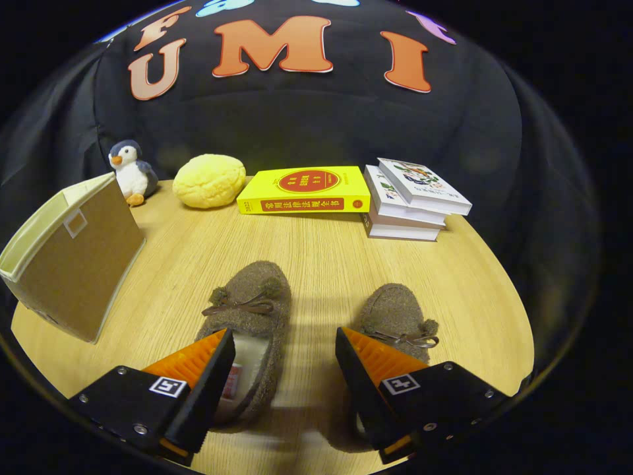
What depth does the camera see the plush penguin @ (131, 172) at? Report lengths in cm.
40.2 centimeters.
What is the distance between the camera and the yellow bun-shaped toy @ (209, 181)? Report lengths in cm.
38.6 centimeters.
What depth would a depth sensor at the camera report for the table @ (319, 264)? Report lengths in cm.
33.2 centimeters.
